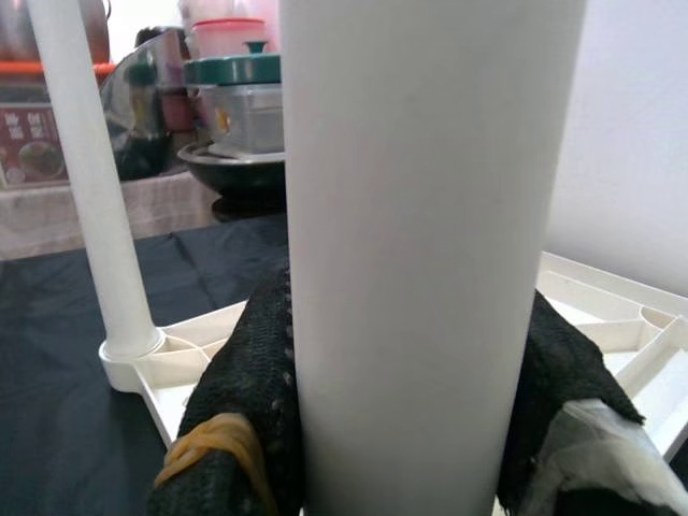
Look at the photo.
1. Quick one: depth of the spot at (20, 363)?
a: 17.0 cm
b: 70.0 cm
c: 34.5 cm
c
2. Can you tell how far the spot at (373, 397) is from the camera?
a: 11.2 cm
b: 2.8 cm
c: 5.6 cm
c
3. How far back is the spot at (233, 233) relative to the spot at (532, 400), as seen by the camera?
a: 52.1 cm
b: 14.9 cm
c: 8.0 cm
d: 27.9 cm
a
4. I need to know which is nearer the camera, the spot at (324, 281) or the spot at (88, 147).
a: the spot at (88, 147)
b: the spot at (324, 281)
b
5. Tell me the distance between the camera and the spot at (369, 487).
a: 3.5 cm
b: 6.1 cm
b
